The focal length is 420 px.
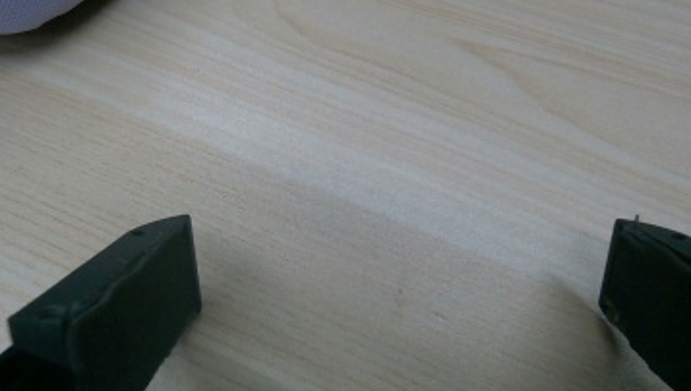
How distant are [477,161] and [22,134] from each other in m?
0.128

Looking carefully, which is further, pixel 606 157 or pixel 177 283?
pixel 606 157

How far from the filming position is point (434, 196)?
0.365 feet

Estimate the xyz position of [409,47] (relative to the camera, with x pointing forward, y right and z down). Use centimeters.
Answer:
(13.8, 2.1, -4.8)

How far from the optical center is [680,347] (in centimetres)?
6.7

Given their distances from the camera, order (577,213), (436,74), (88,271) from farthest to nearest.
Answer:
(436,74), (577,213), (88,271)

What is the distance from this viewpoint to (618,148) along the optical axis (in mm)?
119

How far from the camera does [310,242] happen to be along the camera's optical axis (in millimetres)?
105

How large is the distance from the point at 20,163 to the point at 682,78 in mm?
200

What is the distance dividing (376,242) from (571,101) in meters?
0.078

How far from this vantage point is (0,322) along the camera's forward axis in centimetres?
9.6

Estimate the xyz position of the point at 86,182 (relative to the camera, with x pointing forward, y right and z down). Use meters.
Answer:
(0.113, -0.069, -0.003)

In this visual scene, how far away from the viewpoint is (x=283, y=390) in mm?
89

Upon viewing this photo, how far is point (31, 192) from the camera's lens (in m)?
0.112

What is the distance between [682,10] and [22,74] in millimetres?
223

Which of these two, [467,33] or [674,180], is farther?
[467,33]

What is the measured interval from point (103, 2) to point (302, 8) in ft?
0.224

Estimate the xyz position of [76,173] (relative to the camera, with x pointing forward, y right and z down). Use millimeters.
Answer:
(115, -72, -6)

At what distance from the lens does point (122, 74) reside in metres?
0.132

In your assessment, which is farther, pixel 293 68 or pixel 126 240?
pixel 293 68

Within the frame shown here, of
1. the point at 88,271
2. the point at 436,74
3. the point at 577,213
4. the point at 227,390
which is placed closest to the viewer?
the point at 88,271

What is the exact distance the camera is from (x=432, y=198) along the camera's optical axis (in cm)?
11.1
